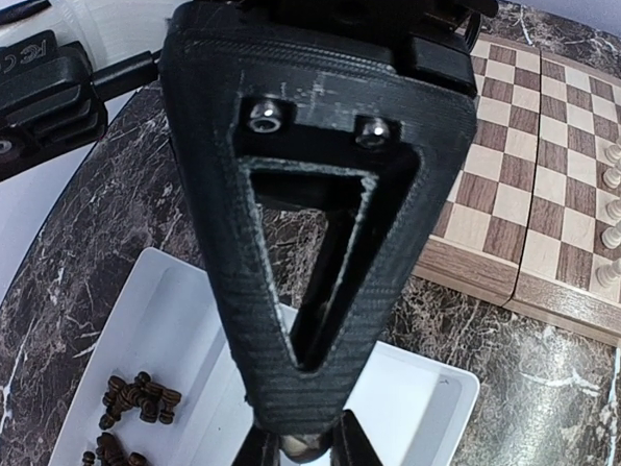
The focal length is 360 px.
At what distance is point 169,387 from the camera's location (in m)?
0.251

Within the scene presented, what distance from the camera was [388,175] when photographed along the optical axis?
0.070 metres

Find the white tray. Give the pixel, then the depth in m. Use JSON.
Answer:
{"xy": [182, 329], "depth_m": 0.270}

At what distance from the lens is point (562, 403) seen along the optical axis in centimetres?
19.2

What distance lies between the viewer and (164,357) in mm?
263

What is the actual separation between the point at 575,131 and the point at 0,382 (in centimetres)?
65.8

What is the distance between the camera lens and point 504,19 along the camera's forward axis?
372 mm

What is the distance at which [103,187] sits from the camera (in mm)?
367

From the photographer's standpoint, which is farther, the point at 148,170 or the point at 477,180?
the point at 148,170

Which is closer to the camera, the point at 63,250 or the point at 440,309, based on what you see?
the point at 440,309

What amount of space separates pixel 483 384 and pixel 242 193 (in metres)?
0.230

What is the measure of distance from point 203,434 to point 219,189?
0.240 m

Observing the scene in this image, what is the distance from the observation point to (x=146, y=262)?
0.273m

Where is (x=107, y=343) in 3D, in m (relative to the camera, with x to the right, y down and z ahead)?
(-0.165, 0.091, 0.251)

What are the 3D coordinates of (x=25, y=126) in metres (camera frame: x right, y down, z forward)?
(-0.073, -0.028, 0.068)

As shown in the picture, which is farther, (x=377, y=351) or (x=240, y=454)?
(x=377, y=351)

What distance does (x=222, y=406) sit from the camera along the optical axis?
238mm
